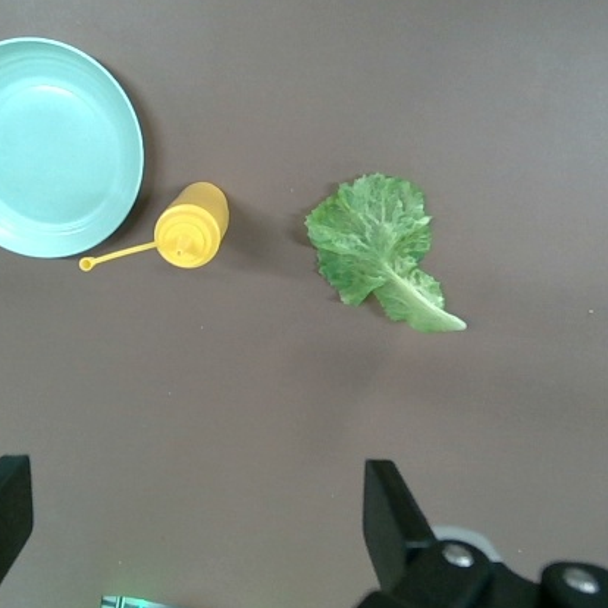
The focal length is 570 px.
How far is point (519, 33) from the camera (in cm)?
49.0
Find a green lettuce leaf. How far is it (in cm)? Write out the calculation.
Position in the image: (369, 232)
Edges: (354, 180), (399, 319)
Size in the image = sqrt((399 - 354)^2 + (319 - 180)^2) = 146 px
True size: about 13.8 cm
Depth = focal length * true size / size in the image = 570 * 13.8 / 146 = 53.9 cm
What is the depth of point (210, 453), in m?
0.61
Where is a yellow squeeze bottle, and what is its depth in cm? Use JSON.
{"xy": [193, 225], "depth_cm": 40.4}
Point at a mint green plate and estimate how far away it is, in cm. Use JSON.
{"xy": [38, 153], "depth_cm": 53.9}
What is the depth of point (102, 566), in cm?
66.3
